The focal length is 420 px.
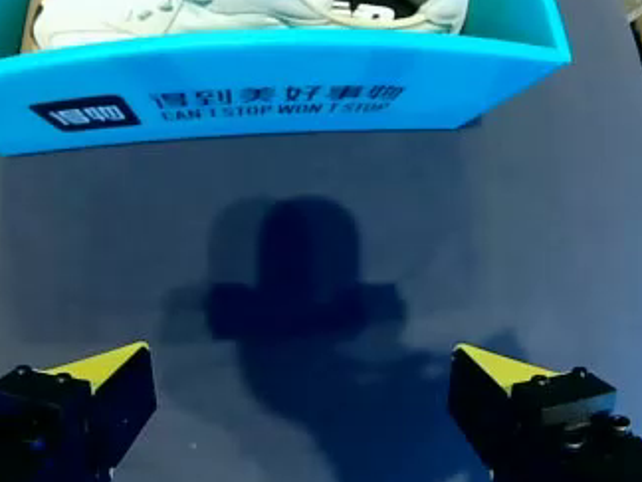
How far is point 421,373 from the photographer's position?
31.1 centimetres

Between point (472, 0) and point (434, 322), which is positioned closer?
point (472, 0)

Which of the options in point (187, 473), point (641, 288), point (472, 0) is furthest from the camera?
point (641, 288)

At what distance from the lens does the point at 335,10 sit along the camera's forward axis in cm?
25.2

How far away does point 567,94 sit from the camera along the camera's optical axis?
0.347 m

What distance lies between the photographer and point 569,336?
340mm

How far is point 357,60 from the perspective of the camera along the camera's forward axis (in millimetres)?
177

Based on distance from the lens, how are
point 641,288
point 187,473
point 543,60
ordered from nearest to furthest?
point 543,60 → point 187,473 → point 641,288

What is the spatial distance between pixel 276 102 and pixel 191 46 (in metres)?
0.081

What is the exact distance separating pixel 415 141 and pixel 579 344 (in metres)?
0.255

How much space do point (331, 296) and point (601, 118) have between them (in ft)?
1.109

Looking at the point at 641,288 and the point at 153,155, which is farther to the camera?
the point at 641,288

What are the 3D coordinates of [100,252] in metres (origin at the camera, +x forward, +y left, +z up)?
(0.270, 0.157, -0.011)

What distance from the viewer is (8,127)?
194mm

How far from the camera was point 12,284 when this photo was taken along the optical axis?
25.5 cm

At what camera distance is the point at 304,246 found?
0.972ft

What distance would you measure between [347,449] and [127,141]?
0.926ft

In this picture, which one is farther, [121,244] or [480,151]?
[480,151]

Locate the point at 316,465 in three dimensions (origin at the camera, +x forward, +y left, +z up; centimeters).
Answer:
(29.5, 0.2, -17.6)

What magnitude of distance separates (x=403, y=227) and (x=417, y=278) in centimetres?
4.1

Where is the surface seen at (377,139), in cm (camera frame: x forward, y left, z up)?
(30.8, -4.3, 7.6)

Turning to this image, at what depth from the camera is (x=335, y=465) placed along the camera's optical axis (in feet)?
0.976

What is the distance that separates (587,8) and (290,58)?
16.90 inches
